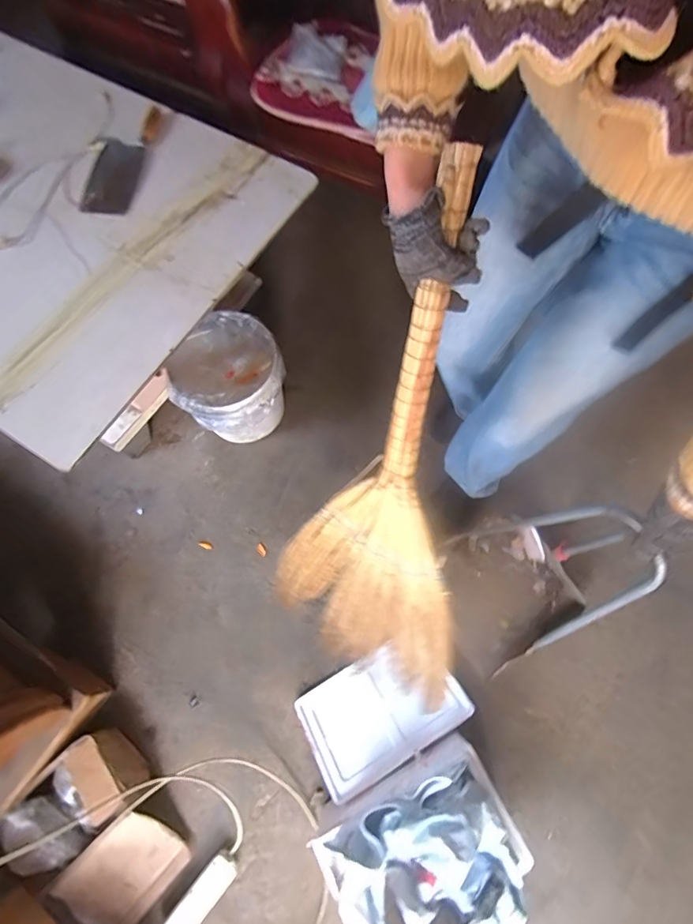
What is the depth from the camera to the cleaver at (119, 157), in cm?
100.8
